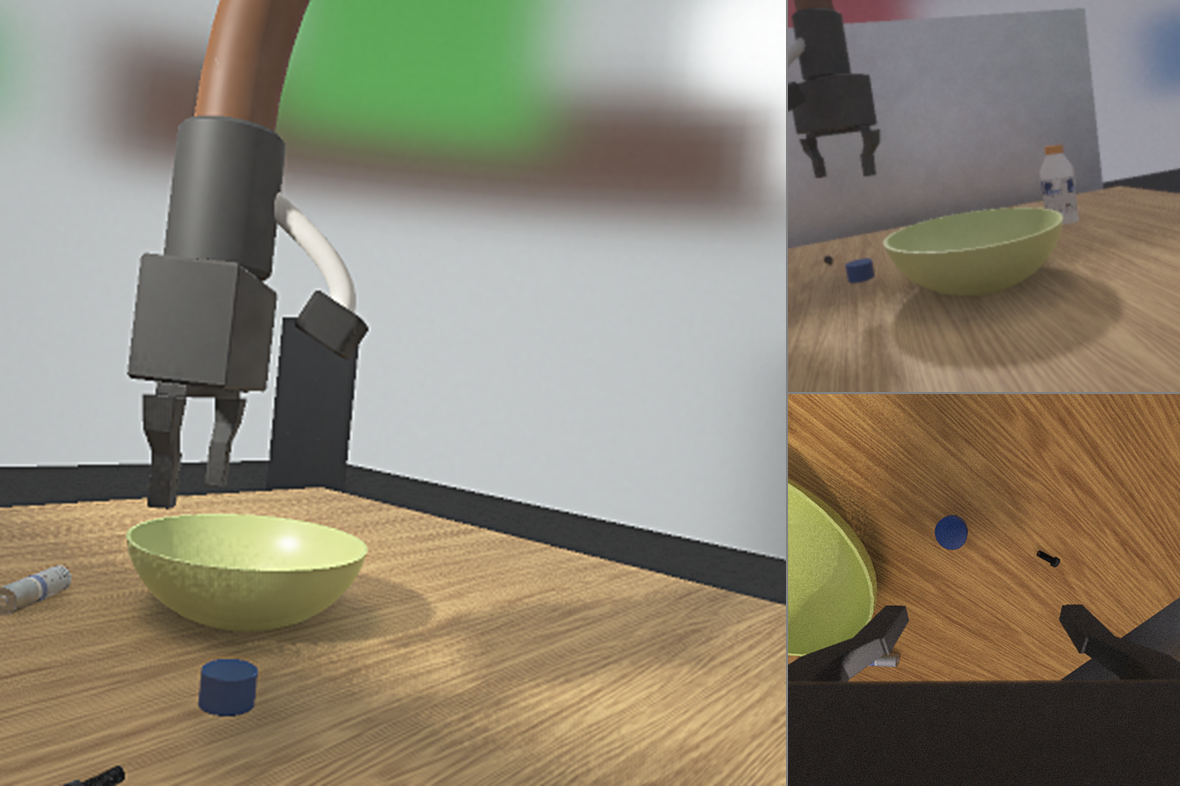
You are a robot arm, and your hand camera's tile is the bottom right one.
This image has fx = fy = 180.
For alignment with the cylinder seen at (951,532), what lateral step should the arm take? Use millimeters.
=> left 33 millimeters
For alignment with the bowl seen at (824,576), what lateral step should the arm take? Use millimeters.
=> left 194 millimeters
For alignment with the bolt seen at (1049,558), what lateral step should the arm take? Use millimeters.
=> right 78 millimeters
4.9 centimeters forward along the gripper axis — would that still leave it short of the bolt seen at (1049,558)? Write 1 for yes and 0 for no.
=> 1
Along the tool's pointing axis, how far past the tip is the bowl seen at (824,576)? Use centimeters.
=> 11.8 centimeters
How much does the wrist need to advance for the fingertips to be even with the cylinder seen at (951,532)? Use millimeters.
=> 105 millimeters
